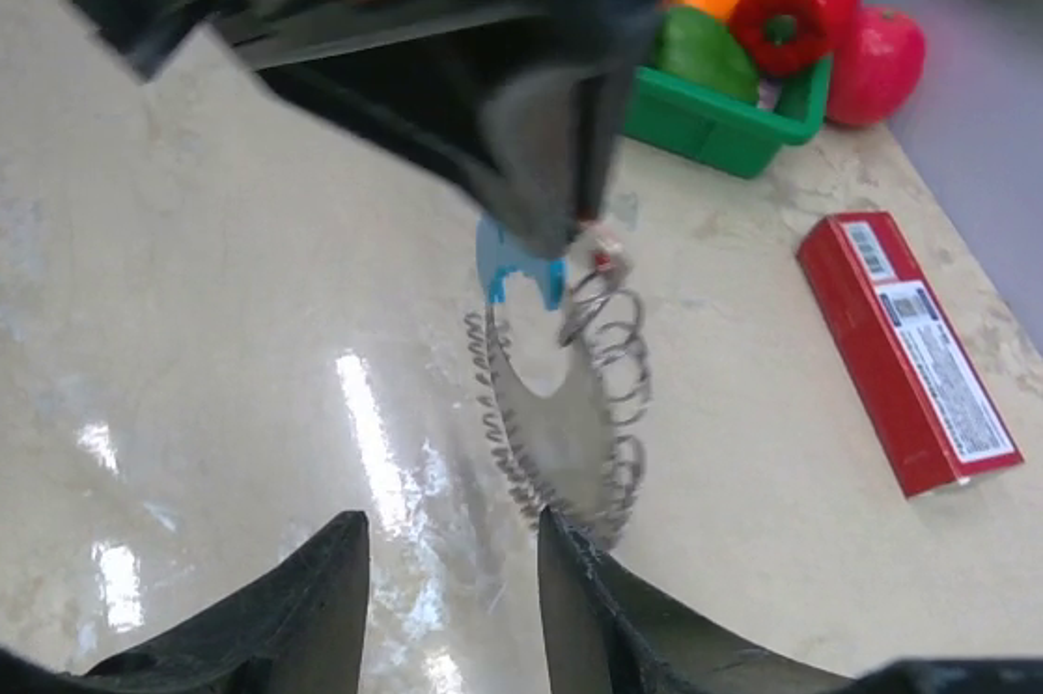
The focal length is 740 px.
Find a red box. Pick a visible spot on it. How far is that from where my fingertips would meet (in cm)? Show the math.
Where the fingertips would meet: at (453, 521), depth ≈ 14.9 cm
Red box: at (937, 420), depth ≈ 42.5 cm
Ahead = object depth - fingertip depth = 42.5 - 14.9 = 27.6 cm
Right of the fingertips ≈ 28.0 cm
Down from the fingertips ≈ -2.5 cm
Total distance = √(ahead² + right² + down²) = √(27.6² + 28.0² + (-2.5)²) = 39.4 cm
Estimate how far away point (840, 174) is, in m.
0.55
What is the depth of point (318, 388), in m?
0.43
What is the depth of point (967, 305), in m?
0.52
